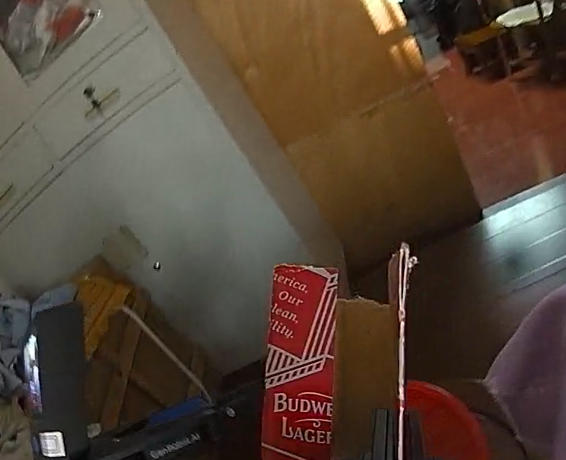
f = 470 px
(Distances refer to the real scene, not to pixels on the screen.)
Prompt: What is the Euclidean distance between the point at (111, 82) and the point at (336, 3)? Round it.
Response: 27 inches.

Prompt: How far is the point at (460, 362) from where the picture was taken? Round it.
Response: 42 inches.

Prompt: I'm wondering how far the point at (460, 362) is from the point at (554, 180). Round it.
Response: 32 inches.

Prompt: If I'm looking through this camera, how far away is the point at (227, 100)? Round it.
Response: 46 inches.

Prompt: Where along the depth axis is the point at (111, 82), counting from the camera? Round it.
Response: 39 inches.

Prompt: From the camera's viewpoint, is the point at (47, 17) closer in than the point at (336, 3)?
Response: Yes.

